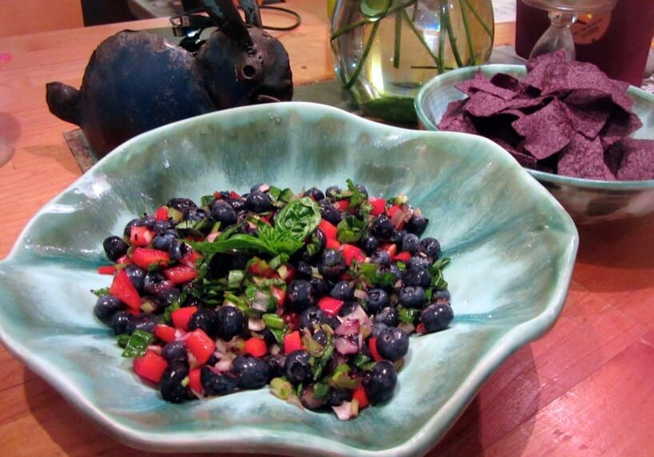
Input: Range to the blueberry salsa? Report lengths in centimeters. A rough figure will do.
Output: 32
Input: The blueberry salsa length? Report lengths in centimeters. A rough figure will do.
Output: 13
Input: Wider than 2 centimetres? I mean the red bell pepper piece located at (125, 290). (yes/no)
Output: no
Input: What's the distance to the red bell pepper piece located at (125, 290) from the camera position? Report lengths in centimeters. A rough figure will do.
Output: 32
